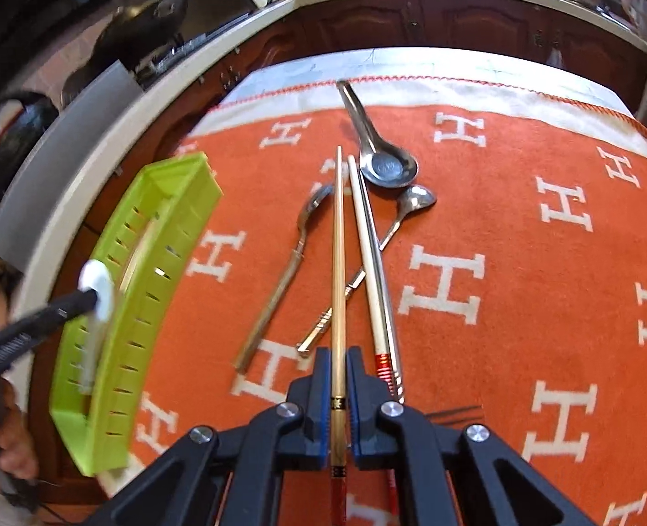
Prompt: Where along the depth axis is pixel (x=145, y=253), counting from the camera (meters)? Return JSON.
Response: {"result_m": 0.179}

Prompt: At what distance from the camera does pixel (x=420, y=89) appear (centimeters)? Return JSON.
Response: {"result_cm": 24.7}

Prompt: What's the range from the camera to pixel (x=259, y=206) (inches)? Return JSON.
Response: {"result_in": 8.9}

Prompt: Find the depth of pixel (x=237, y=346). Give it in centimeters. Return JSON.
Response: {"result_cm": 17.2}

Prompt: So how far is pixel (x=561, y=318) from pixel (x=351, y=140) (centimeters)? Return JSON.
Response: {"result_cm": 21.5}

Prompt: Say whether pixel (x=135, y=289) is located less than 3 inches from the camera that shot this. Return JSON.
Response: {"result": false}

